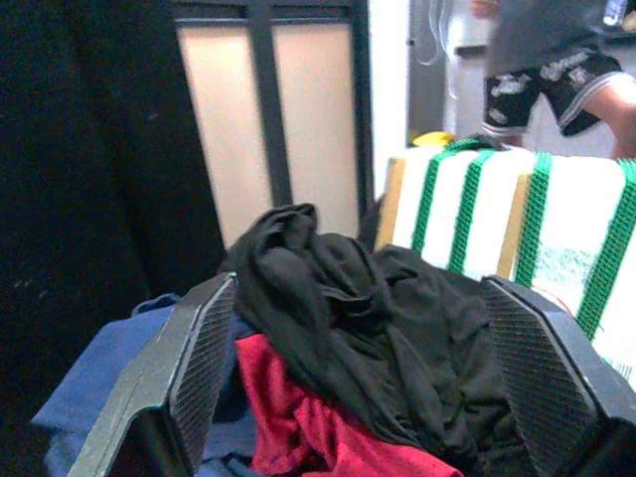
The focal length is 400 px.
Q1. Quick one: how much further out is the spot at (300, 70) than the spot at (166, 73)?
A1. The difference in camera distance, the spot at (300, 70) minus the spot at (166, 73), is 0.459 metres.

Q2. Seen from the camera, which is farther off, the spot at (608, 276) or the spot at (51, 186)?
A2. Between the spot at (608, 276) and the spot at (51, 186), the object deeper in the scene is the spot at (51, 186).

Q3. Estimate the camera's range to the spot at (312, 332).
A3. Looking through the camera, the spot at (312, 332) is about 0.261 metres away.

